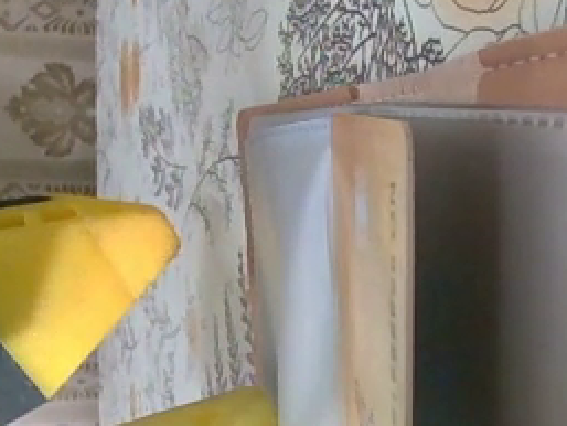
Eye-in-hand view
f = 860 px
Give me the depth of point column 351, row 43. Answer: 15.3 centimetres
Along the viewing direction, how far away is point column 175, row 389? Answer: 33.0 centimetres
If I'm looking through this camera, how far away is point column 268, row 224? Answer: 15.8 centimetres
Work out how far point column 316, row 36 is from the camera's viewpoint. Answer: 17.1 centimetres
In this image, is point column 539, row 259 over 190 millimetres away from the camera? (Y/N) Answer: N
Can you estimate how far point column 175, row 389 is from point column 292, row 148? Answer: 20.6 centimetres
